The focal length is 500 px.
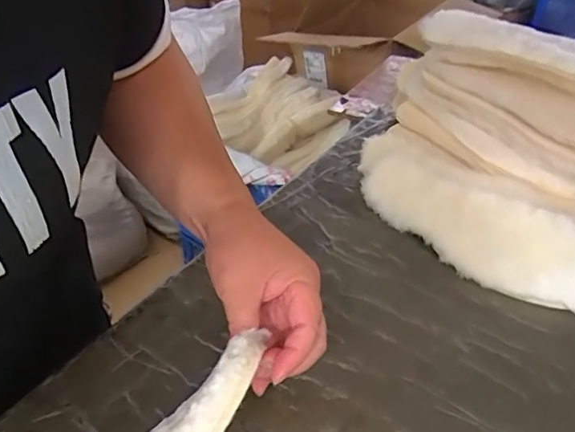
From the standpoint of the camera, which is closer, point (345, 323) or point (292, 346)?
point (292, 346)

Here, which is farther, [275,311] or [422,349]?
[422,349]

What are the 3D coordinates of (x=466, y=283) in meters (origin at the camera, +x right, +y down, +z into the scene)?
(0.184, 0.069, 0.501)

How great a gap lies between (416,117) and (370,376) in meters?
0.381

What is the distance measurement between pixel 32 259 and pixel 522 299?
0.424 m

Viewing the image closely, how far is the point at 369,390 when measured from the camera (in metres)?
0.403

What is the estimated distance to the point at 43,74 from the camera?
242 mm

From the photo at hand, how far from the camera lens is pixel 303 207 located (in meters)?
0.590

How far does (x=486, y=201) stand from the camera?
51.8 centimetres

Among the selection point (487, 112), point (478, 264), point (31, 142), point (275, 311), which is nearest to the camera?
point (31, 142)

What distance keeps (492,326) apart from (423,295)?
0.232 feet

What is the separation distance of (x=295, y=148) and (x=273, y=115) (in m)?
0.093

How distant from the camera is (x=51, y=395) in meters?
0.384

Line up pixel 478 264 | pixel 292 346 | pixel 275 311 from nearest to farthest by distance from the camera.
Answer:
pixel 292 346
pixel 275 311
pixel 478 264

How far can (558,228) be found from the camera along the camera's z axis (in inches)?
18.76

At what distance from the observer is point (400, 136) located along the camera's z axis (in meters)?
0.648

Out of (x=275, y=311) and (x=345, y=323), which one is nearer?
(x=275, y=311)

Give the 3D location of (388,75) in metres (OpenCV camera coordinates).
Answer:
(0.207, -0.288, 1.012)

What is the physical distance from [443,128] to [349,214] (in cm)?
18.1

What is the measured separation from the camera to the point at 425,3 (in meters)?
1.526

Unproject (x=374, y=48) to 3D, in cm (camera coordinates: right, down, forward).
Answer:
(21.8, -42.0, 124.2)

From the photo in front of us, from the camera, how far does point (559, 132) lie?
0.526 metres

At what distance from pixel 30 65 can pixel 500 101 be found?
0.500m
